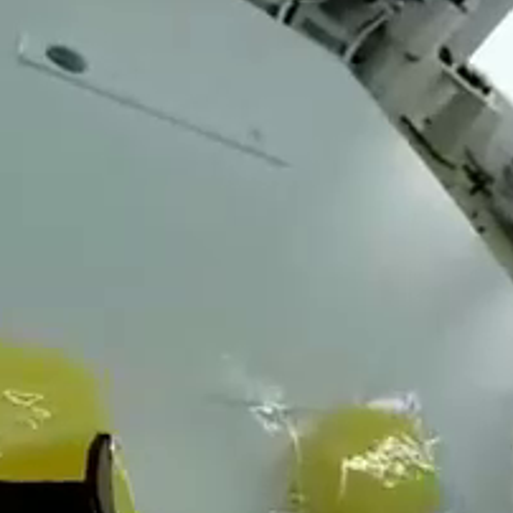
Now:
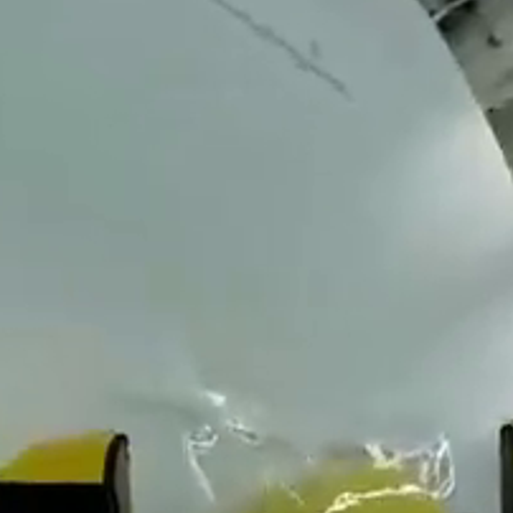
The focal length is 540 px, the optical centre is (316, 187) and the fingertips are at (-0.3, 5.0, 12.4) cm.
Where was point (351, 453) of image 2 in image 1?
[347, 405]
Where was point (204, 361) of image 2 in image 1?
[245, 364]
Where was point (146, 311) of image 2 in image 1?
[203, 341]
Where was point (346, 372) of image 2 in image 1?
[338, 358]
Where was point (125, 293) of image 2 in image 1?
[188, 334]
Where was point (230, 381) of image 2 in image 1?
[266, 372]
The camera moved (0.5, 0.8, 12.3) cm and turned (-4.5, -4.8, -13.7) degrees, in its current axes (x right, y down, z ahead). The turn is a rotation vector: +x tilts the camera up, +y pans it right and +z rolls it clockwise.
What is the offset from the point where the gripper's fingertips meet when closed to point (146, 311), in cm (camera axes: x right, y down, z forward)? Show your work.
Same point in image 1: (203, 341)
Lens distortion: large, but it has little effect on this depth
Without the rotation = (203, 341) rotated by (4.5, 4.8, 13.7) degrees = (224, 270)
Disparity in x = 224 - 146 = 78 px
Pixels from centre = 224 - 316 = -92 px
Depth = (focal length * move right - pixels from centre * move ahead) / disparity = (540 * 0.5 - (-92) * 12.3) / 78 = (270 - (-1131.6)) / 78 = 1401.6 / 78 = 18.0 cm
Right of the camera ~ -6.0 cm
Down from the camera ~ 4.3 cm
Offset = (right, down, depth) - fingertips = (-6.0, 4.3, 18.0) - (-0.3, 5.0, 12.4) = (-5.7, -0.7, 5.6) cm
Between the fingers? no
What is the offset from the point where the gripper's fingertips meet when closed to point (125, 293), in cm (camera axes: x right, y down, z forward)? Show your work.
Same point in image 1: (188, 334)
Lens distortion: large, but it has little effect on this depth
Without the rotation = (188, 334) rotated by (4.5, 4.8, 13.7) degrees = (211, 260)
Disparity in x = 211 - 125 = 86 px
Pixels from centre = 211 - 316 = -105 px
Depth = (focal length * move right - pixels from centre * move ahead) / disparity = (540 * 0.5 - (-105) * 12.3) / 86 = (270 - (-1291.5)) / 86 = 1561.5 / 86 = 18.2 cm
Right of the camera ~ -6.8 cm
Down from the camera ~ 3.8 cm
Offset = (right, down, depth) - fingertips = (-6.8, 3.8, 18.2) - (-0.3, 5.0, 12.4) = (-6.5, -1.2, 5.8) cm
Between the fingers? no
